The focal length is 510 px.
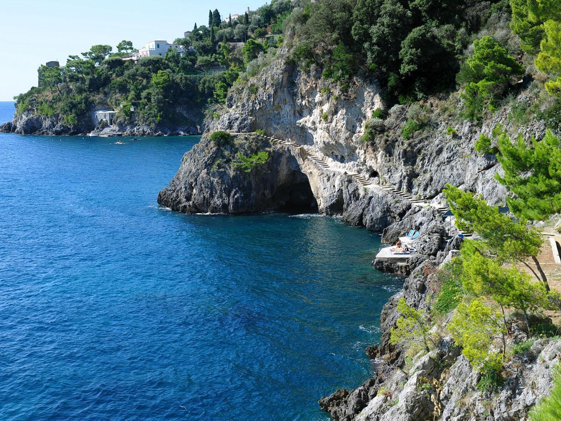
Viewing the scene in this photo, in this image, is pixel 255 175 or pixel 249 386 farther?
pixel 255 175

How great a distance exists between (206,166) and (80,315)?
33.4m

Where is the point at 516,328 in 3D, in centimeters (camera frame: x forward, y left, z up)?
(1980, -918, -456)

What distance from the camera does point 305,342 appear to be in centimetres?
3389

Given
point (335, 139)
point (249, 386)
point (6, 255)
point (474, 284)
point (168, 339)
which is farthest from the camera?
point (335, 139)

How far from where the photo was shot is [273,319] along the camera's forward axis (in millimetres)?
37510

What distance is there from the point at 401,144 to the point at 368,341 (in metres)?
29.8

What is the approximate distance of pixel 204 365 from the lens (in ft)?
105

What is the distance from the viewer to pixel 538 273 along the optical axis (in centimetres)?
2711

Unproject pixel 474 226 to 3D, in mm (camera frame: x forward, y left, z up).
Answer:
(20844, -7932, -653)

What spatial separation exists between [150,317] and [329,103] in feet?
121

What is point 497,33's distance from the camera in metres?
53.3

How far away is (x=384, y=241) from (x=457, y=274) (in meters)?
21.9

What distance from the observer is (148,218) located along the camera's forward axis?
6700cm

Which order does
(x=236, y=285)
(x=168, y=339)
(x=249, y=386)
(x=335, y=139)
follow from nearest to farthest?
(x=249, y=386)
(x=168, y=339)
(x=236, y=285)
(x=335, y=139)

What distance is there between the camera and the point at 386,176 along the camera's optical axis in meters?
59.3

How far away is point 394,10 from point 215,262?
114 ft

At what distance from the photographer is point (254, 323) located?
37061 millimetres

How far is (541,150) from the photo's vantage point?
75.7ft

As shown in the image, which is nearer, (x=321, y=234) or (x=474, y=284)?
(x=474, y=284)

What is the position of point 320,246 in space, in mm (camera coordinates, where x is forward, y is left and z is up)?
(52979, -4112, -3698)

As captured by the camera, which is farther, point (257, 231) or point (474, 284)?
point (257, 231)

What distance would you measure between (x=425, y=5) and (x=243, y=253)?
3564 cm
